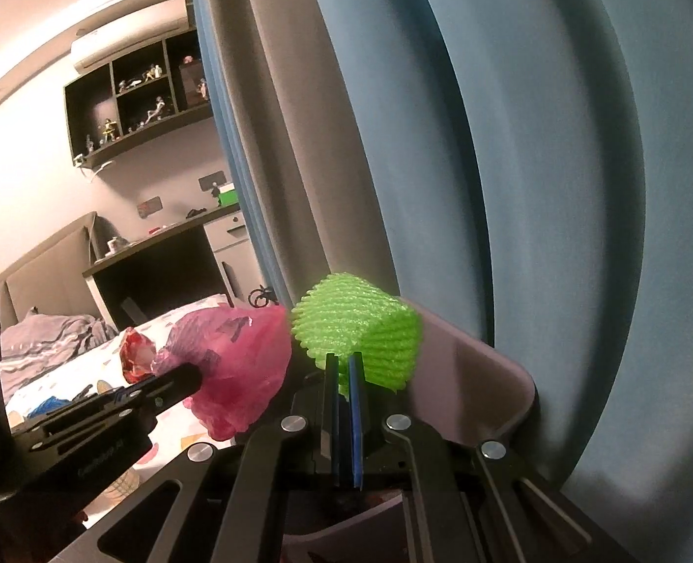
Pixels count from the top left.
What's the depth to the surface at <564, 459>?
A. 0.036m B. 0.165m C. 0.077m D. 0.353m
B
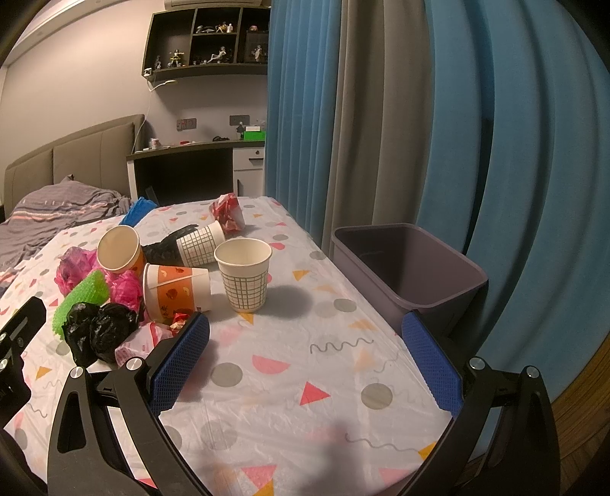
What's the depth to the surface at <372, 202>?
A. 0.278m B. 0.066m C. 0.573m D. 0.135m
C
